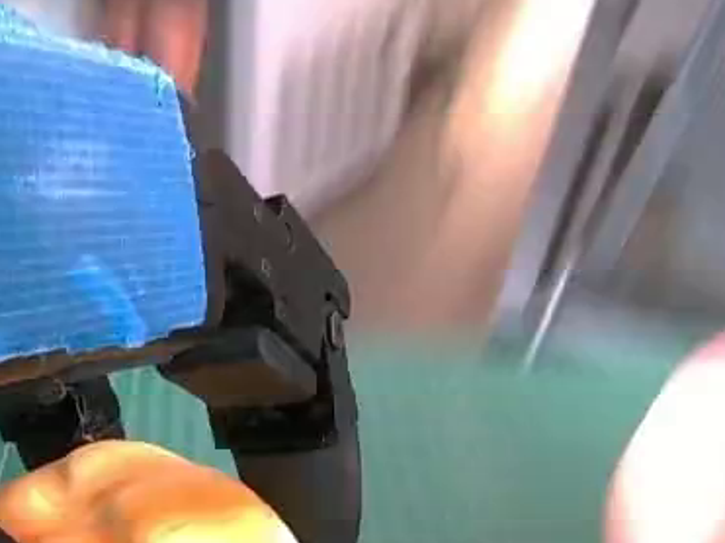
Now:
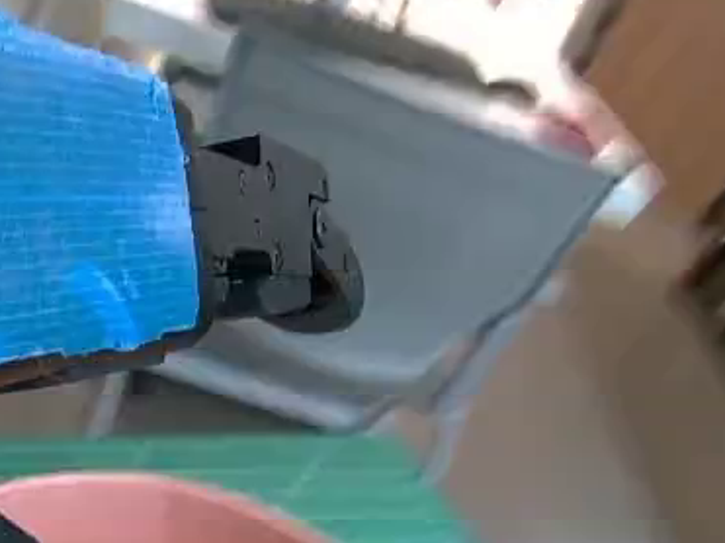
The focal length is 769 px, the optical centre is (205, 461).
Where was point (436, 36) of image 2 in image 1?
out of view
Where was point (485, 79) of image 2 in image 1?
out of view
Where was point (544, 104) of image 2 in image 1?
out of view
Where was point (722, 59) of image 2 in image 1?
out of view
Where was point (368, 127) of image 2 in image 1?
out of view
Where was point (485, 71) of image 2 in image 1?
out of view
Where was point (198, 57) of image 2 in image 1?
out of view
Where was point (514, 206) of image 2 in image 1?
out of view
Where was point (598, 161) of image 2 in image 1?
out of view
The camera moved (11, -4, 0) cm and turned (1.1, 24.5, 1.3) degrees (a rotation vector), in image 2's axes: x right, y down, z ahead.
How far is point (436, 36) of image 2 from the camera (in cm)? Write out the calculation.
In image 1: out of view, so can't triangulate
Depth by eye ≈ 116.8 cm
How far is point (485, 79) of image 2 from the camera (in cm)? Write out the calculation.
In image 1: out of view, so can't triangulate
Depth by eye ≈ 102.1 cm
